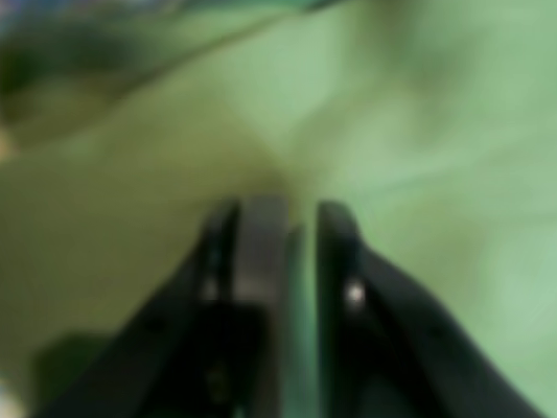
Of the point at (141, 417) and the point at (419, 141), the one nearer the lens is the point at (141, 417).
Of the point at (145, 10) and the point at (70, 102), the one nearer the lens is the point at (70, 102).
The vector from the point at (458, 59) to the point at (70, 102) has a length of 0.111 metres.
The distance between the camera and the point at (142, 48) comes out to 0.165 metres.
The segment joining the point at (450, 237) and the point at (141, 417) has a length of 0.130 metres.
